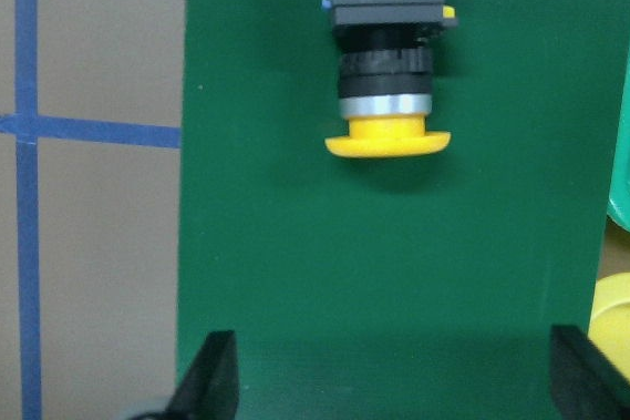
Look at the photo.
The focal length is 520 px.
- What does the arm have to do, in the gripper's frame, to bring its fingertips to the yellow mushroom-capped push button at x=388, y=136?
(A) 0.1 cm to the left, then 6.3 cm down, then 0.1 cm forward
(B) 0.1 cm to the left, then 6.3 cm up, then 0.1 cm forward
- B
